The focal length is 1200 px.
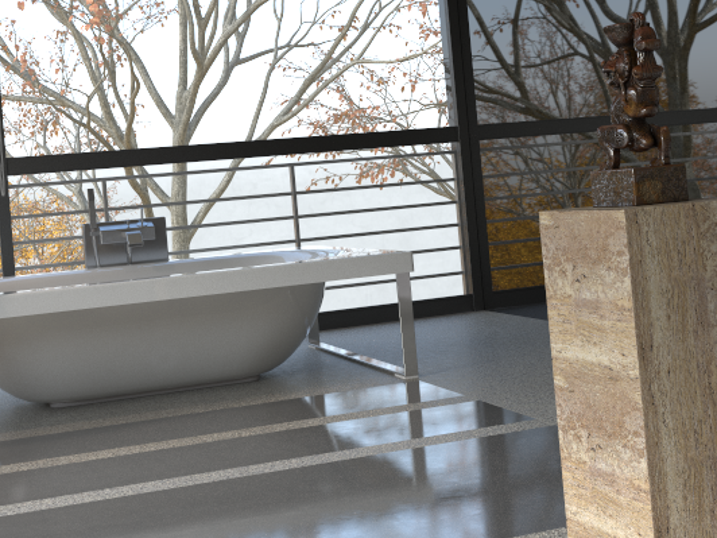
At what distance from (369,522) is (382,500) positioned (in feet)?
0.60

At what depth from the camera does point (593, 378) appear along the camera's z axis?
2330mm

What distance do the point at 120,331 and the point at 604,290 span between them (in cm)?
279

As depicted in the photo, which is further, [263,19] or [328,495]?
[263,19]

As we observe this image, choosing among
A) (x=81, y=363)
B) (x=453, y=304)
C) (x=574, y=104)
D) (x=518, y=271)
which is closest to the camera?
(x=81, y=363)

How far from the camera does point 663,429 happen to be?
2197 millimetres

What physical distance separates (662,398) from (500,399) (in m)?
2.03

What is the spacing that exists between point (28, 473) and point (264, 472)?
30.5 inches

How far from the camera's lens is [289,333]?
4997 mm

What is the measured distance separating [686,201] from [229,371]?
116 inches

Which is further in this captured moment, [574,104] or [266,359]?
[574,104]

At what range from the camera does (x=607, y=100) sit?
18.0 ft

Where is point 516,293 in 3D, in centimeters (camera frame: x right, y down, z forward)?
(87, 13, 658)

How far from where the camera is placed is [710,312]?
2.22 meters

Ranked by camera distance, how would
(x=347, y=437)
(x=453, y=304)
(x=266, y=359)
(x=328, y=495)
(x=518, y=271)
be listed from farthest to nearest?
(x=453, y=304), (x=518, y=271), (x=266, y=359), (x=347, y=437), (x=328, y=495)

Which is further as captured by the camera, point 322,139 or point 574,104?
point 322,139

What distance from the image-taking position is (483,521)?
277cm

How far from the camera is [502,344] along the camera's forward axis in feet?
18.2

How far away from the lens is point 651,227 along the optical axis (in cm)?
218

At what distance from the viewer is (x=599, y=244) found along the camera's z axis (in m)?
2.25

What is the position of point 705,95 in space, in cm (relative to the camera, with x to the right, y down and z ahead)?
(140, -70, 478)

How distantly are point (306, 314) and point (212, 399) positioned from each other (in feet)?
1.83

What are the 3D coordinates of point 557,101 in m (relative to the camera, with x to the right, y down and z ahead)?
(0.99, -0.83, 5.92)
